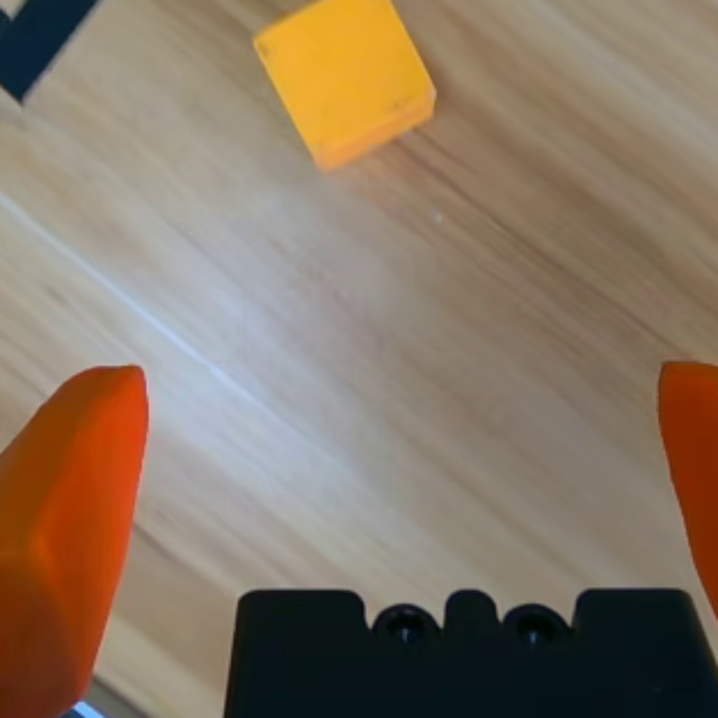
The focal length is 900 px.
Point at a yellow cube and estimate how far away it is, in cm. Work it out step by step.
Location: (346, 65)
Opposite edges: (287, 105), (410, 40)
Span in the image = sqrt((410 - 287)**2 + (105 - 40)**2) = 139 px
Actual span ~ 3.9 cm
Depth = focal length * actual span / span in the image = 900 * 3.9 / 139 = 25.3 cm
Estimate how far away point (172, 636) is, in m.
0.32
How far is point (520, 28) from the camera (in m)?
0.29
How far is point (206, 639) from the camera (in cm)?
31.4
